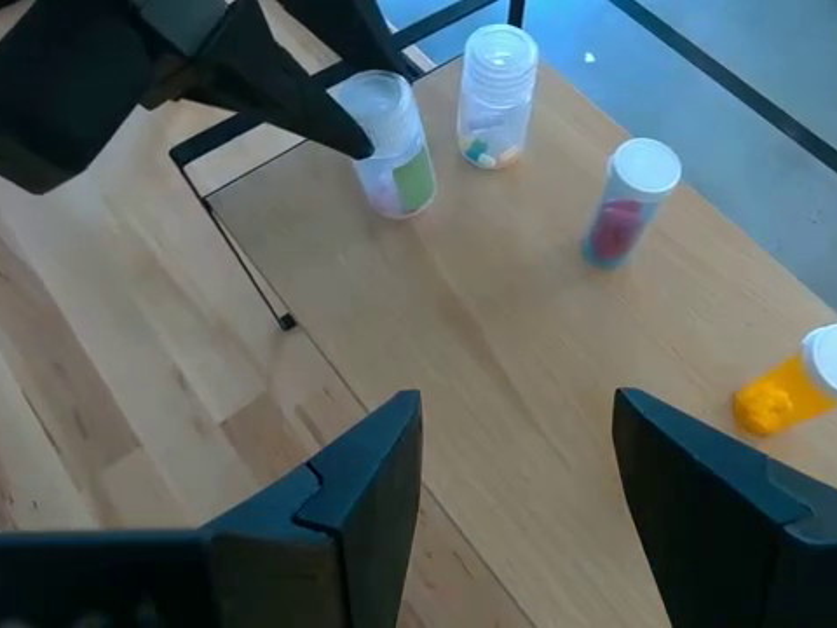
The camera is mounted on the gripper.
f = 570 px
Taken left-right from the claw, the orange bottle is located 10.9 centimeters right.
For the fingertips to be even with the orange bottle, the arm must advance 7.1 centimeters.
